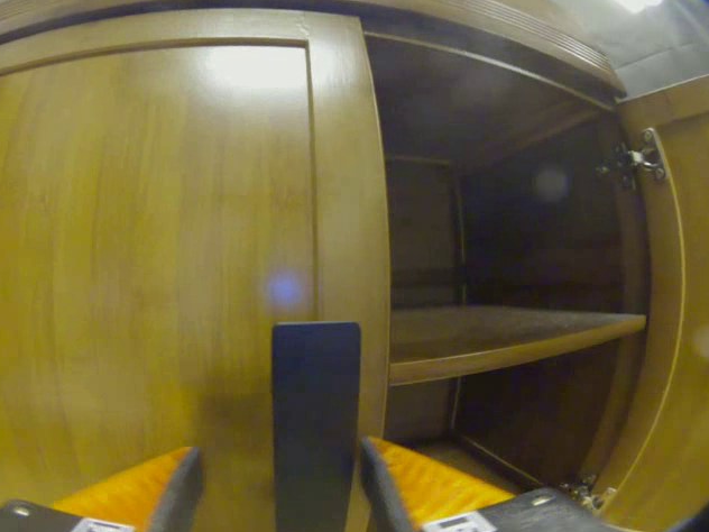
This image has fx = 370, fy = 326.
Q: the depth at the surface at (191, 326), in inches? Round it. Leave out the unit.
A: 4
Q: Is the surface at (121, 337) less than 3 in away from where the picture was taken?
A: no
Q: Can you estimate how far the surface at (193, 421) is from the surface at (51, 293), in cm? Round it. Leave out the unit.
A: 7
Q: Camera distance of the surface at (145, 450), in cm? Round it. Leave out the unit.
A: 10
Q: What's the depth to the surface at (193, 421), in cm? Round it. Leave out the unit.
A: 11
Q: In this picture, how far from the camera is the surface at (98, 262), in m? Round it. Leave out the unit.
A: 0.10
